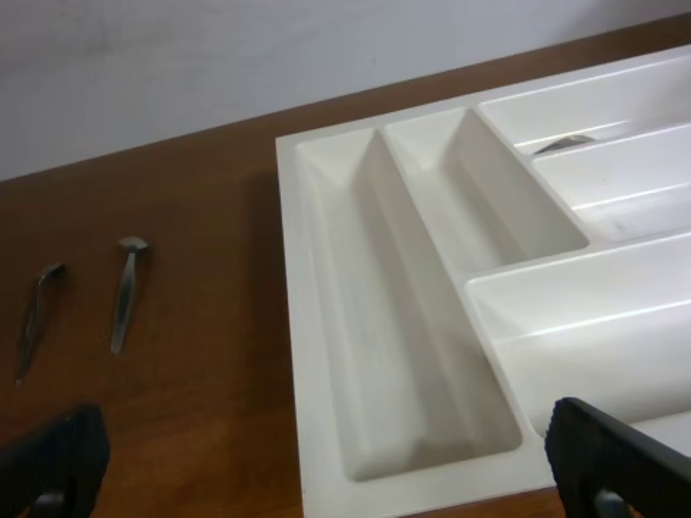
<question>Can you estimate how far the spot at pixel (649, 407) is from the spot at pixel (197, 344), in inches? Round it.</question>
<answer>11in.</answer>
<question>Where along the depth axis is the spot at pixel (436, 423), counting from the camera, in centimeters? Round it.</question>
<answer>26cm.</answer>
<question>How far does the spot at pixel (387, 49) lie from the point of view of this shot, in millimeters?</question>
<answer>592mm.</answer>
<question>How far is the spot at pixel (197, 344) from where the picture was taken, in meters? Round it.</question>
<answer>0.32m.</answer>
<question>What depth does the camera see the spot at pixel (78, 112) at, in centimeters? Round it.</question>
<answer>57cm.</answer>
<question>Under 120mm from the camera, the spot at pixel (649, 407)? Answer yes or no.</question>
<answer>No.</answer>
